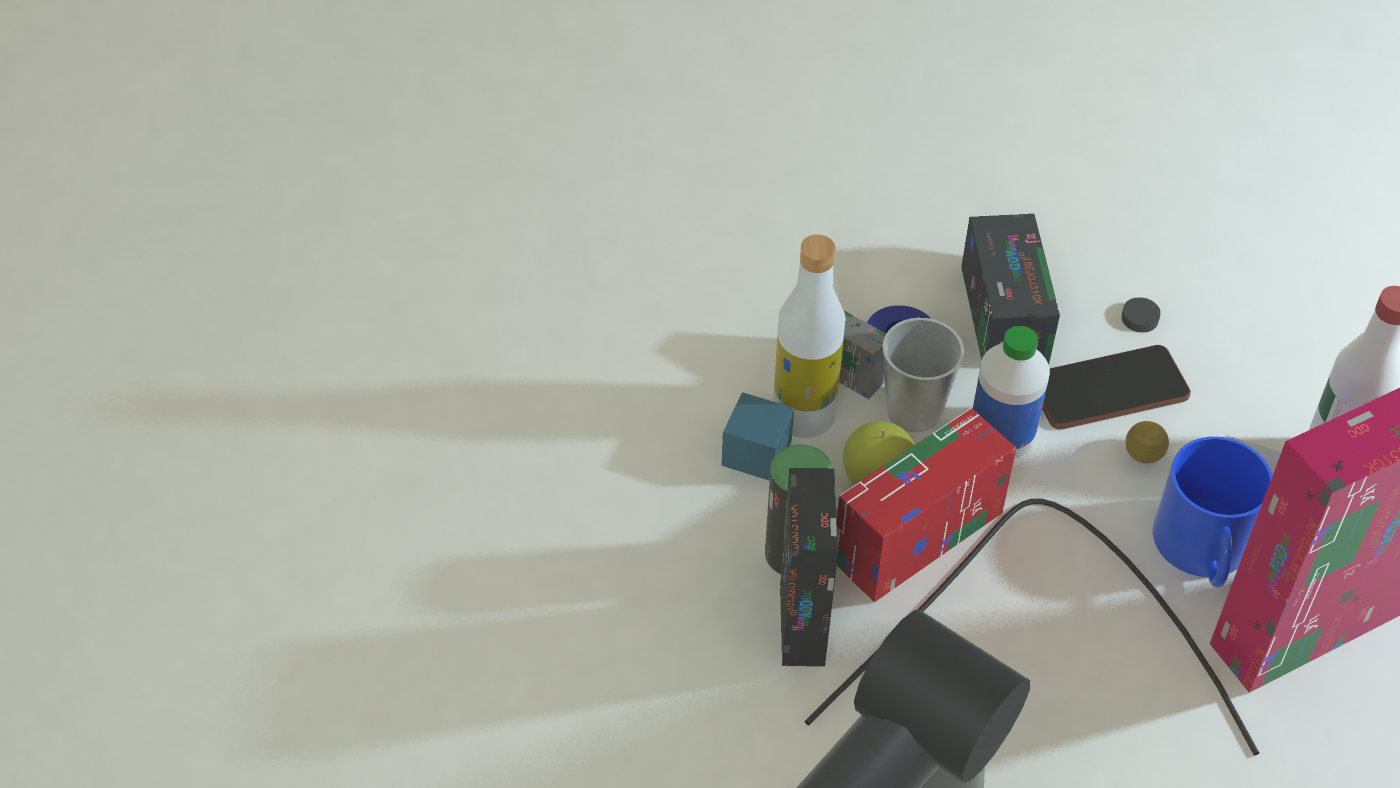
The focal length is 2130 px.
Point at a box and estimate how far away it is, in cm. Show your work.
Position in the image: (808, 566)
Edge pixels: (782, 564), (835, 569)
Span in the image = √((835 - 782)² + (569 - 564)²) = 53 px
Actual span ≈ 4.3 cm
Depth = focal length × actual span / span in the image = 2130 × 4.3 / 53 = 172.8 cm
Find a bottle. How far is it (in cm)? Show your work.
Position in the image: (810, 342)
Edge pixels: (777, 333), (843, 338)
Span in the image = √((843 - 777)² + (338 - 333)²) = 66 px
Actual span ≈ 5.9 cm
Depth = focal length × actual span / span in the image = 2130 × 5.9 / 66 = 190.4 cm
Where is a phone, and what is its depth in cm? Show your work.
Position in the image: (1113, 387)
Edge pixels: (1044, 401), (1179, 370)
Span in the image = √((1179 - 1044)² + (401 - 370)²) = 139 px
Actual span ≈ 13.8 cm
Depth = focal length × actual span / span in the image = 2130 × 13.8 / 139 = 211.5 cm
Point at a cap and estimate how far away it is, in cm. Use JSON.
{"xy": [1140, 314], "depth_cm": 209.0}
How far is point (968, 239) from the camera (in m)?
2.094
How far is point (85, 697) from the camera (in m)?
1.814
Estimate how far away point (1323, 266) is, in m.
2.149
